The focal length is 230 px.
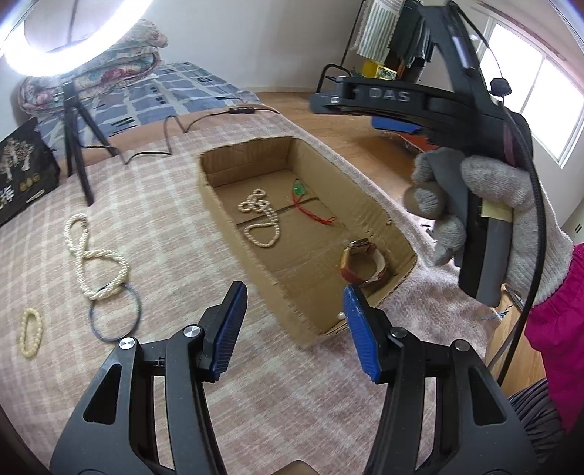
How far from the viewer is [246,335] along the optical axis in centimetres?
20.6

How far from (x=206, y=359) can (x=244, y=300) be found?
0.049 m

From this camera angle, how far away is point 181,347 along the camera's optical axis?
0.066m

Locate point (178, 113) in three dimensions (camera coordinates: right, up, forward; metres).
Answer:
(-0.308, 0.332, 0.496)

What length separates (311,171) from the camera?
0.343 meters

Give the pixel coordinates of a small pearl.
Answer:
(341, 315)

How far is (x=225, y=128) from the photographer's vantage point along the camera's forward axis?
439 mm

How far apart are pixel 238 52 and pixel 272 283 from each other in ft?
5.845

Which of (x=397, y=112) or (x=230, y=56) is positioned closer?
(x=397, y=112)

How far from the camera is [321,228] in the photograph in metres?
0.310

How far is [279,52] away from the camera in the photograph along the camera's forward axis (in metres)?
1.400

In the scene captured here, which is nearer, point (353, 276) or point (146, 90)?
point (353, 276)

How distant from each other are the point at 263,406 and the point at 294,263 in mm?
162

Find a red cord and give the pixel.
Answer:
(314,216)

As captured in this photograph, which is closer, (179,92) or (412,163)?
(179,92)

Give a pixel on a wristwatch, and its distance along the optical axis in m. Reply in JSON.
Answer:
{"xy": [363, 264], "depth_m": 0.276}

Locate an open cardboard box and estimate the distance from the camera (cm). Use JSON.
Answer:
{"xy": [367, 203], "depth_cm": 28.9}

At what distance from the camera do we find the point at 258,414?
6.27 inches

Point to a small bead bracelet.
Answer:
(30,333)

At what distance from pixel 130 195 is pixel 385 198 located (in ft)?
1.394

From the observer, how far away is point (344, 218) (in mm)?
322

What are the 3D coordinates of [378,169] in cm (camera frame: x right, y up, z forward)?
(48.5, 38.0, 117.3)

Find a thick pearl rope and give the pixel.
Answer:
(95, 251)
